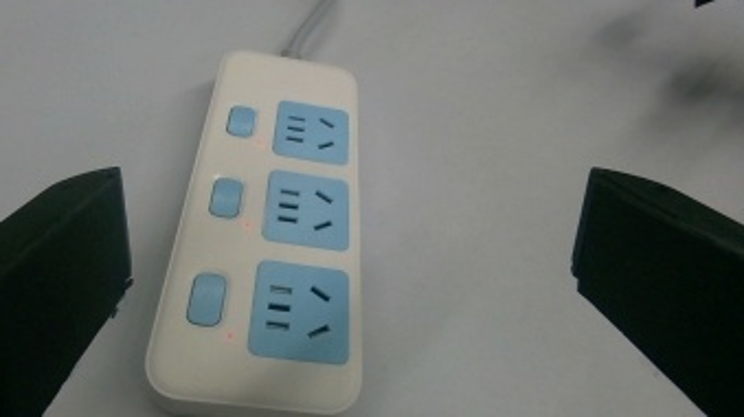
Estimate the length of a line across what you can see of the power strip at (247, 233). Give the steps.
Actual size: about 7.1 cm
Edge pixels: (176, 233), (358, 233)
Size in the image = 358 - 176 = 182 px
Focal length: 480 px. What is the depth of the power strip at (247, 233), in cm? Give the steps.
Depth = focal length * actual size / size in the image = 480 * 7.1 / 182 = 18.7 cm
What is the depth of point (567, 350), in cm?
20.8
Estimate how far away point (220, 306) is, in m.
0.16
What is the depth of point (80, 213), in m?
0.07
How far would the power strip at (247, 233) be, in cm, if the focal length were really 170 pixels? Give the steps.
Depth = focal length * actual size / size in the image = 170 * 7.1 / 182 = 6.6 cm
